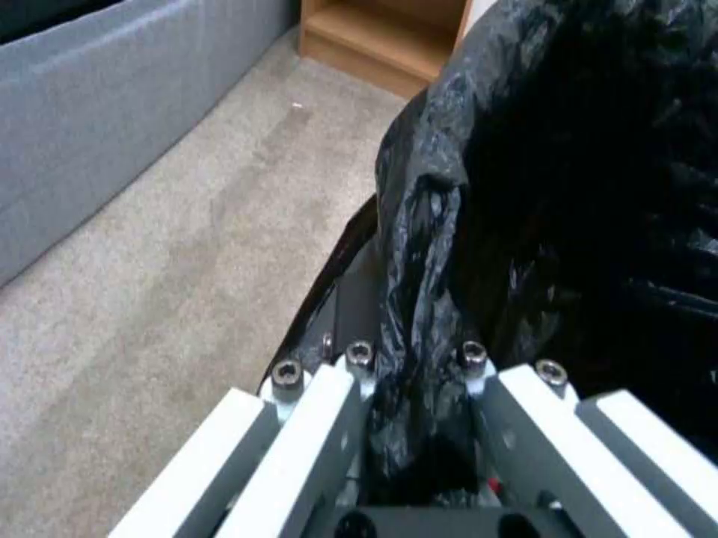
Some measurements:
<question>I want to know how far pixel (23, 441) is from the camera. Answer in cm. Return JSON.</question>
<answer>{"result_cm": 36.0}</answer>
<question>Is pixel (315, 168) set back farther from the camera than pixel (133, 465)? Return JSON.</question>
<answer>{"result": true}</answer>
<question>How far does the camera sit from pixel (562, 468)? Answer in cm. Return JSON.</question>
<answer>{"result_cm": 6.3}</answer>
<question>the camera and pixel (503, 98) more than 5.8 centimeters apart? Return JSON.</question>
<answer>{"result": true}</answer>
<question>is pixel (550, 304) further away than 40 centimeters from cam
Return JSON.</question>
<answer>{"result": false}</answer>
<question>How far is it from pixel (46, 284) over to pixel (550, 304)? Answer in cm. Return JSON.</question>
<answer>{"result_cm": 56.4}</answer>
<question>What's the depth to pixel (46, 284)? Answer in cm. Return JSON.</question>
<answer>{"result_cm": 46.0}</answer>
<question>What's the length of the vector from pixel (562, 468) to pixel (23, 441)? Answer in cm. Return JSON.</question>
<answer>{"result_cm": 48.3}</answer>
